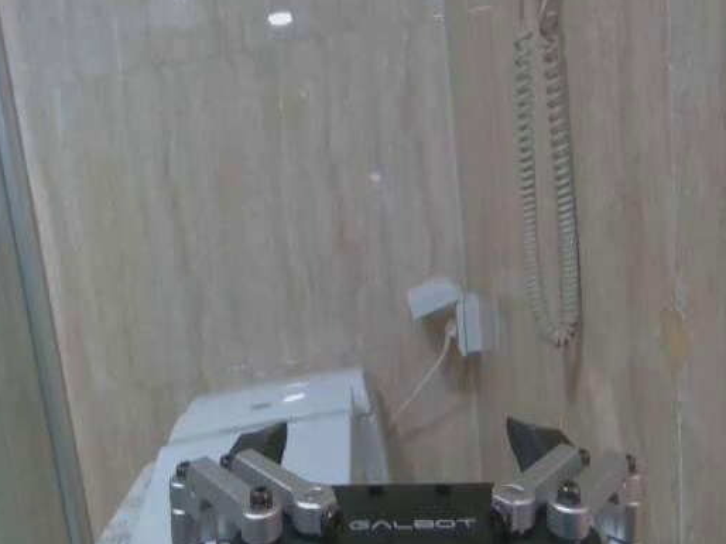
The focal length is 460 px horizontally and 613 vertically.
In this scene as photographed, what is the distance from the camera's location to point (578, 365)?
1.646ft

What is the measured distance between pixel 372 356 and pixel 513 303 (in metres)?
0.491

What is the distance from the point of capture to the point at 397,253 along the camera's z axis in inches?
44.30

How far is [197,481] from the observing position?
0.504 ft

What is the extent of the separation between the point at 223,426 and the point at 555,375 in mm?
607

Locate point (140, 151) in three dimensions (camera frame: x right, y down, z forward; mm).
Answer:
(-528, -214, 1125)

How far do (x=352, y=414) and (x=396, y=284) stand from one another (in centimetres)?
32.9

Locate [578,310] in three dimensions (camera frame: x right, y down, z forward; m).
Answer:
(0.229, 0.030, 0.477)

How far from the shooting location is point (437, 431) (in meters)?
1.150

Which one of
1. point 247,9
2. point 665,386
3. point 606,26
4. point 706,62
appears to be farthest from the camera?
point 247,9

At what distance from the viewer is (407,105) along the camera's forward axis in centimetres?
109.9

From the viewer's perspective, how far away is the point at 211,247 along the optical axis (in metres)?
1.133

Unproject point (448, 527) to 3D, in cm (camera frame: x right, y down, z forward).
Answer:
(2.6, 5.8, 13.7)

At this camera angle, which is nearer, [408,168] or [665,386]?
[665,386]

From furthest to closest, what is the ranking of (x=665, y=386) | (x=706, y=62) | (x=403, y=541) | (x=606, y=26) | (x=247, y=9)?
(x=247, y=9) → (x=606, y=26) → (x=665, y=386) → (x=706, y=62) → (x=403, y=541)

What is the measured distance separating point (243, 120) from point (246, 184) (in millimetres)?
111

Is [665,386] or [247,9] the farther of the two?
[247,9]

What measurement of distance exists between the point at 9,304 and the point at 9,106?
1.142 feet

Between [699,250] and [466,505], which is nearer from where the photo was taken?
[466,505]

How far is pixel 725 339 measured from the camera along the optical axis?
281 mm

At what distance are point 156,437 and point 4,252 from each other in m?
0.475

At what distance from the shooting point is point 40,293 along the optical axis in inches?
45.59

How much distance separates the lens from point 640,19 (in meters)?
0.347
